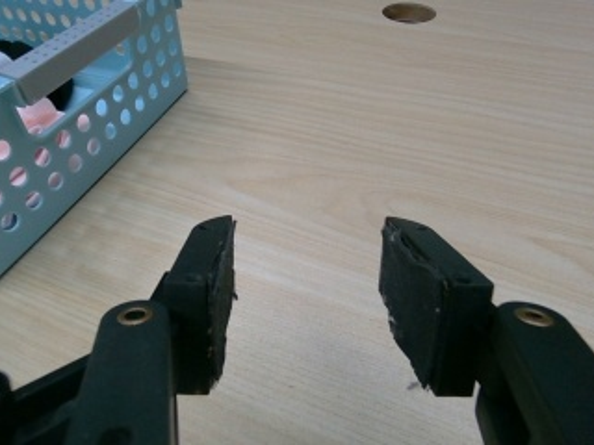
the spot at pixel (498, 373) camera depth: 6.9 cm
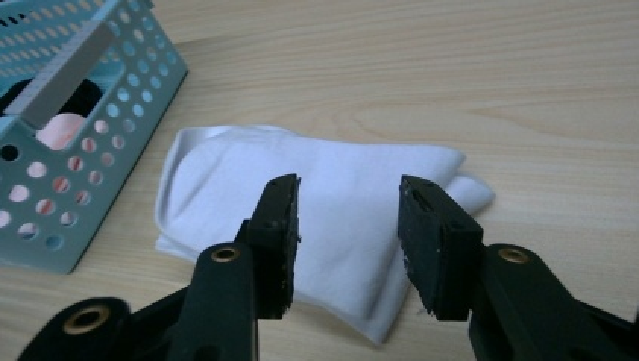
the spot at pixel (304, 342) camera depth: 14.6 cm
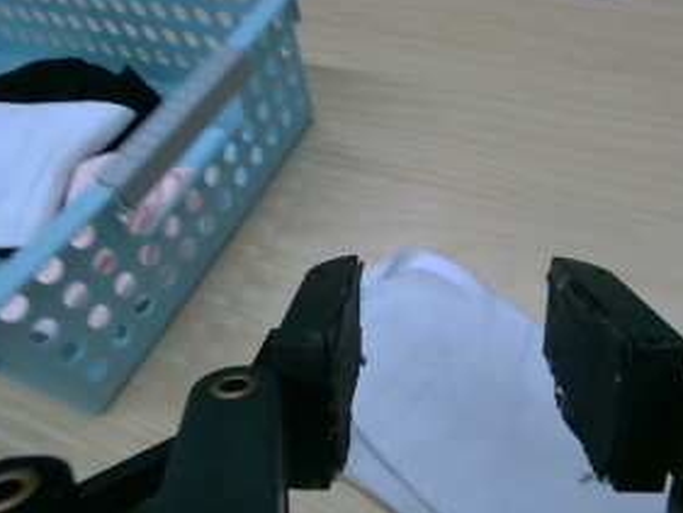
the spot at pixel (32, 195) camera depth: 26.6 cm
